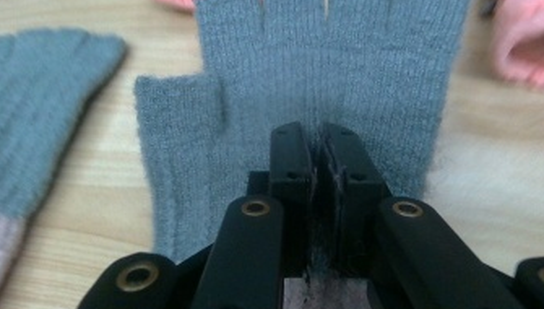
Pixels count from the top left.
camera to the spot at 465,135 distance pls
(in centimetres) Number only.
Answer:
14.4
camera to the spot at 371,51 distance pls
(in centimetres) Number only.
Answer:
9.9
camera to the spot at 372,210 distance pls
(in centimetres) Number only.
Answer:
7.3
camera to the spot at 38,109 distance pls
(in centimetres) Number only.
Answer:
16.7
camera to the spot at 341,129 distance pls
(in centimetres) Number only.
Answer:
9.1
